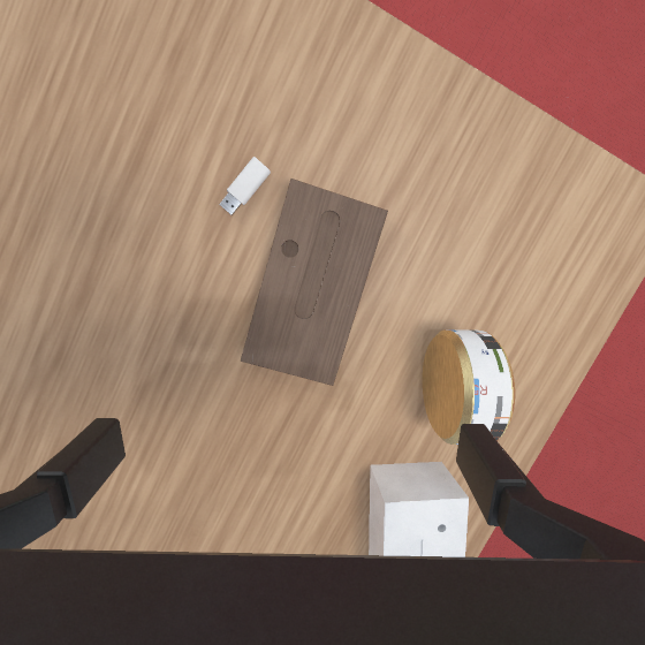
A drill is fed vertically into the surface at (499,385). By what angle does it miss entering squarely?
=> ~19 deg.
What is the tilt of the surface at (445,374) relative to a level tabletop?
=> ~90 deg.
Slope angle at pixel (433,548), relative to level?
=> ~0 deg.
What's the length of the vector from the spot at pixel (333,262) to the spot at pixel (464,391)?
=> ~13.1cm.
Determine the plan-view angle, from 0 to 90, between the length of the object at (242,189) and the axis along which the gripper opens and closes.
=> ~50 deg.
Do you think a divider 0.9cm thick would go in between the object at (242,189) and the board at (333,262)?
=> Yes.
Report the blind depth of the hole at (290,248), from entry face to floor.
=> ~0.6cm.
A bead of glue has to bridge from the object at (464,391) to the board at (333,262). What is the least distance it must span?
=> ~6.5cm.
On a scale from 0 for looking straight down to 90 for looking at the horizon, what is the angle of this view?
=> ~10 deg.
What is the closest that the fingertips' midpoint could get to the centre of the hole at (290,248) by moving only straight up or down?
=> ~6.3cm.
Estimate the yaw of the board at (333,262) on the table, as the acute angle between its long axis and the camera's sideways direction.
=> ~73 deg.
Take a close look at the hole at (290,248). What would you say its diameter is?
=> ~1.3cm.
